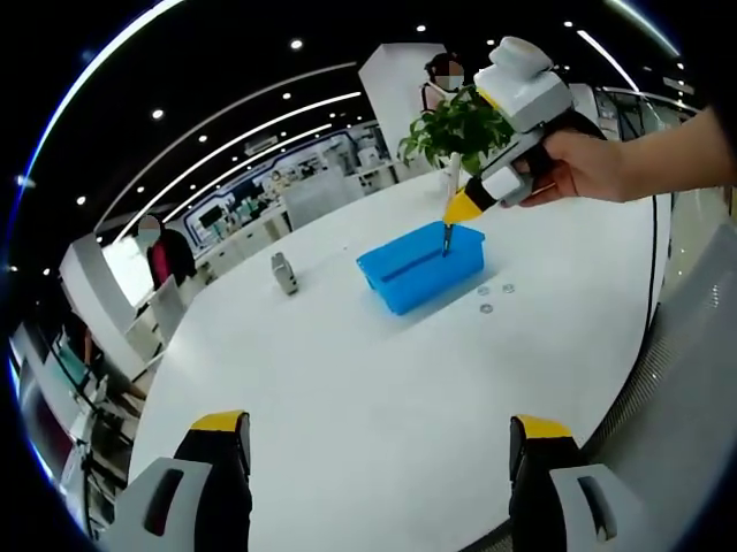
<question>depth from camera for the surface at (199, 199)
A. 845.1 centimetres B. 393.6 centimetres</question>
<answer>B</answer>
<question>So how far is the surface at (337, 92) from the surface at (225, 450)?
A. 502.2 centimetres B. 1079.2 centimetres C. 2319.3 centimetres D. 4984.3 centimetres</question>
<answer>A</answer>
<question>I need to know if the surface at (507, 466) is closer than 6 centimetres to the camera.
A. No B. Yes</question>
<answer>A</answer>
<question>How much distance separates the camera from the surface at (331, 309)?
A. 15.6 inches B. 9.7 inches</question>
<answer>A</answer>
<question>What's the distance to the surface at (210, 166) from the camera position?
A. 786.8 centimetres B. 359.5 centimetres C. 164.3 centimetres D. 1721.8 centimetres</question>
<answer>B</answer>
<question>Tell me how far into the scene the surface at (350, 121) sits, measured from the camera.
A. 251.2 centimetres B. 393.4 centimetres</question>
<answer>B</answer>
